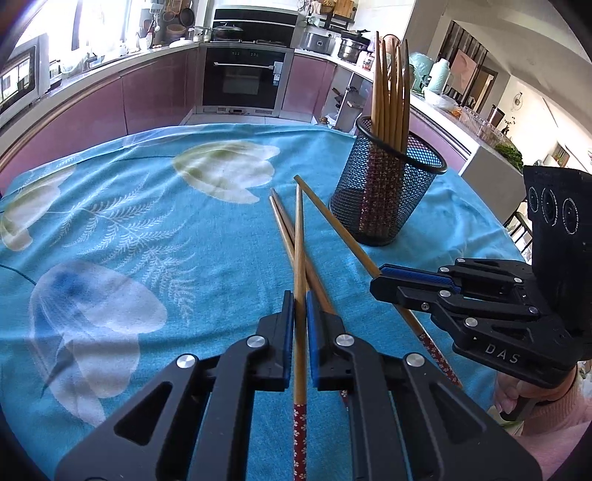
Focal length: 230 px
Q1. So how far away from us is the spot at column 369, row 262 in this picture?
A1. 5.9 inches

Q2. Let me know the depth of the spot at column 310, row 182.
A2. 10.2 inches

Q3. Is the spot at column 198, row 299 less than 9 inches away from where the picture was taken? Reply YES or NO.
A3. YES

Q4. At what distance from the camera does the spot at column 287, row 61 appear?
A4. 65.6 inches

